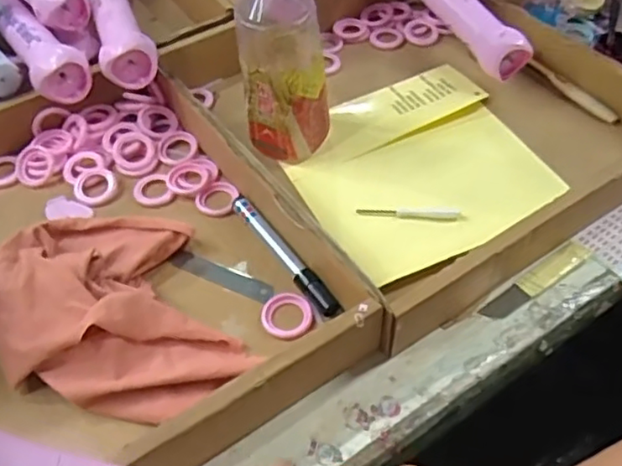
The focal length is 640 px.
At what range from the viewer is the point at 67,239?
0.523 metres

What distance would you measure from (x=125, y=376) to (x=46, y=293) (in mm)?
81

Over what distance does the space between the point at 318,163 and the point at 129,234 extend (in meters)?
0.180

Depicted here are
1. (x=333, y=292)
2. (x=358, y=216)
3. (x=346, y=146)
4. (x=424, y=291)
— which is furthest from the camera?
(x=346, y=146)

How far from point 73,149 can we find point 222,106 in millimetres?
150

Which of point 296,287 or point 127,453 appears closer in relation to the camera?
point 127,453

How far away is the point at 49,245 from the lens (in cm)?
49.8

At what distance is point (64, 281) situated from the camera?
44.7 centimetres

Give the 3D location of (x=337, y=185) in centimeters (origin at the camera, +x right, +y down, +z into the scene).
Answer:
(2.3, -4.2, 55.7)

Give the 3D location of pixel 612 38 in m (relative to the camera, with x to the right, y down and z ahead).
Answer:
(0.307, -0.198, 0.641)

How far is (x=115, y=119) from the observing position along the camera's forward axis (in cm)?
60.5

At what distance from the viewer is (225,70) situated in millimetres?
668

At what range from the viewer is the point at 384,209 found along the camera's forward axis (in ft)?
1.759

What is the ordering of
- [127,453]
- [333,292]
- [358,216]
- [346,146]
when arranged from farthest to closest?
[346,146] → [358,216] → [333,292] → [127,453]

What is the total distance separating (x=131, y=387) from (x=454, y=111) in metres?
0.381

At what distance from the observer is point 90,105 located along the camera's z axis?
599mm

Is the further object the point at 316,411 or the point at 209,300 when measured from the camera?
the point at 209,300

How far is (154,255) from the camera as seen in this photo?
0.500 metres

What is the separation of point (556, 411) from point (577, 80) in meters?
0.601

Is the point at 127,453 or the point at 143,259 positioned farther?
the point at 143,259

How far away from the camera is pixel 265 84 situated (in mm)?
523

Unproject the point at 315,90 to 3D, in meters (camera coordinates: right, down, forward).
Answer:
(0.004, -0.120, 0.533)

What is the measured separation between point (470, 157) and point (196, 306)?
277 millimetres
